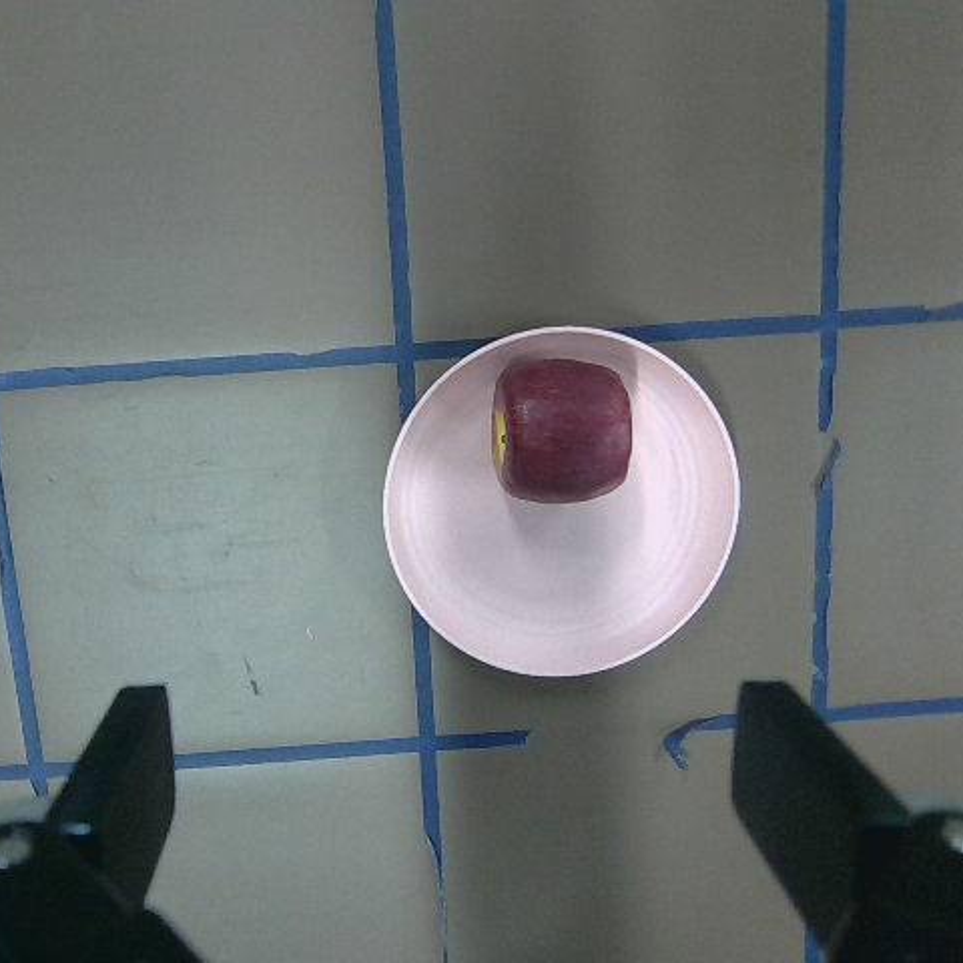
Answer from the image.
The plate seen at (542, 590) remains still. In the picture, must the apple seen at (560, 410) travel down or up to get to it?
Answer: down
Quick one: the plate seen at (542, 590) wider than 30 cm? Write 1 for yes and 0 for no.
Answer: 0
